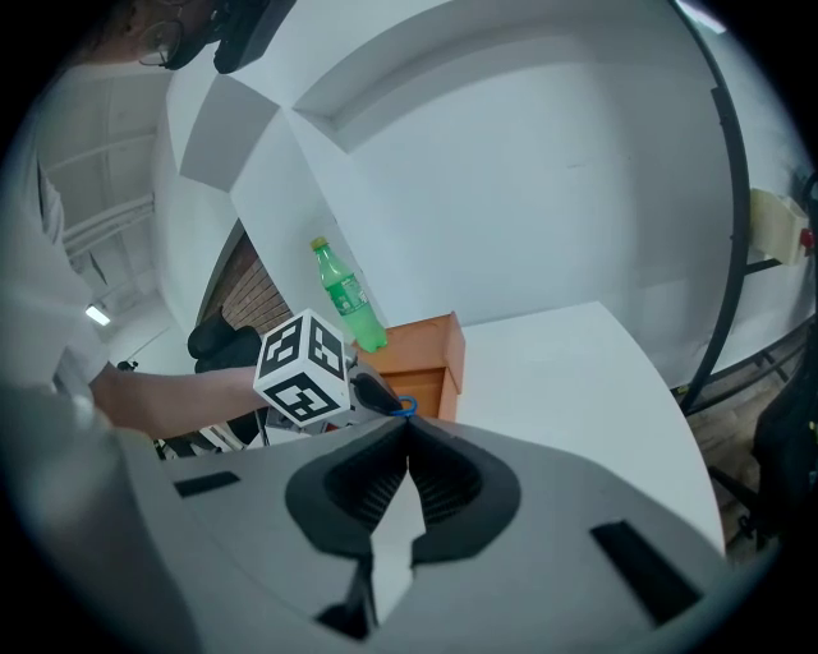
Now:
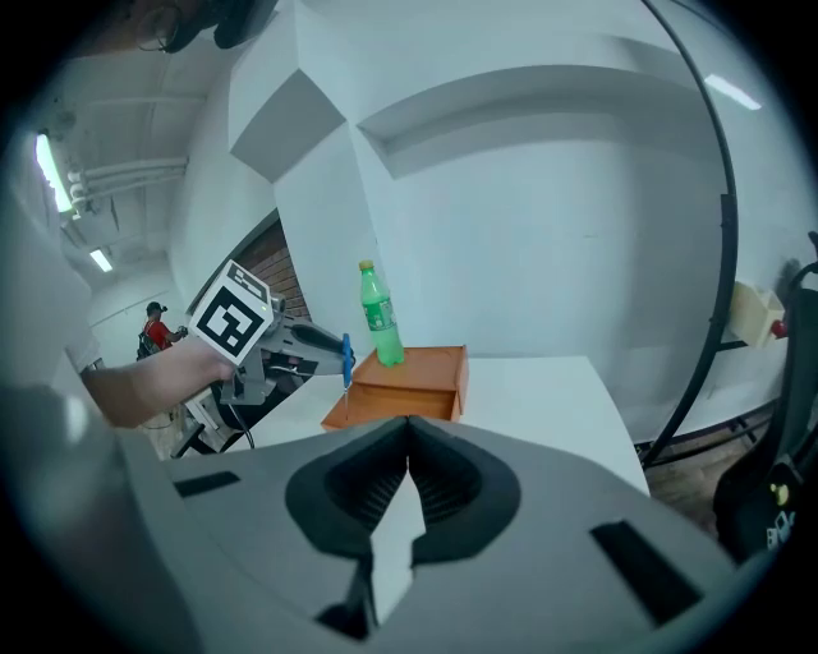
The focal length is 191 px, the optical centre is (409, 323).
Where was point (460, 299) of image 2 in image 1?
[445, 265]
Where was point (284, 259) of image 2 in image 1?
[261, 268]
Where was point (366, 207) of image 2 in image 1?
[317, 187]
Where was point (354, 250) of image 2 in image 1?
[317, 237]
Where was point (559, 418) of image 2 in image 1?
[579, 379]
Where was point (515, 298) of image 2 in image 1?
[505, 251]
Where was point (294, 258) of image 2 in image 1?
[265, 265]
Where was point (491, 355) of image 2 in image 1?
[492, 321]
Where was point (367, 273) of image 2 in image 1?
[322, 253]
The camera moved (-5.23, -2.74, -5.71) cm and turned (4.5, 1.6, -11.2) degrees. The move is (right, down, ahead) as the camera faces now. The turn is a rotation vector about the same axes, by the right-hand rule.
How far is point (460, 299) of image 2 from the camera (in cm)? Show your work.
Match in image 1: (445, 265)
Lens distortion: small
Corrected for the turn = (445, 265) rotated by (-4.5, -1.6, 11.2) degrees = (448, 289)
Parallax in x = 448 - 460 = -12 px
Pixels from centre = 448 - 409 = 39 px
Depth = (focal length * move right - pixels from centre * move ahead) / parallax = (191 * (-5.23) - 39 * (-5.71)) / (-12) = (-998.93 - (-222.69)) / (-12) = -776.24 / (-12) = 64.7 cm
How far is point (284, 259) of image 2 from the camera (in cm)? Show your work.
Match in image 1: (261, 268)
Lens distortion: too large to triangulate
Depth by eye: about 94.2 cm
